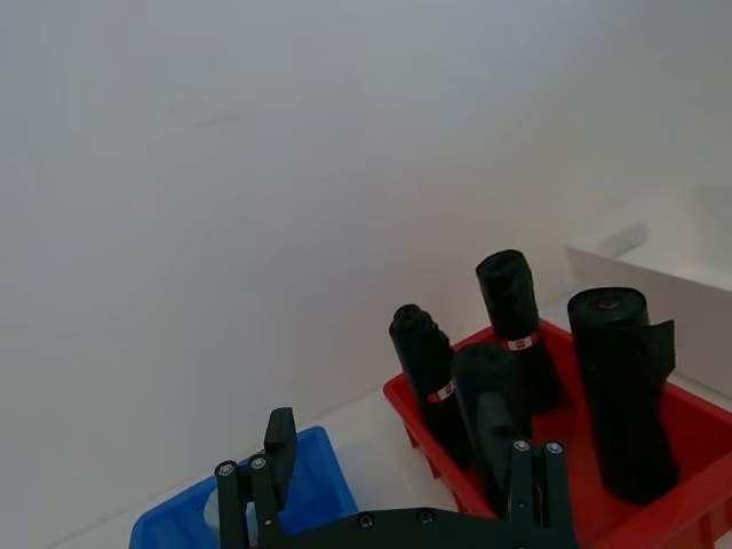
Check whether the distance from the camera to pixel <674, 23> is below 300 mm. No
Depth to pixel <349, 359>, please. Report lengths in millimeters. 534 mm
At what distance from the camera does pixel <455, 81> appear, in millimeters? 488 mm
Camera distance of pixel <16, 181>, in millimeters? 388 mm
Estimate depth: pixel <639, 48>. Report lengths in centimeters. 54.7 cm
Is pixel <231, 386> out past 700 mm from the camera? No
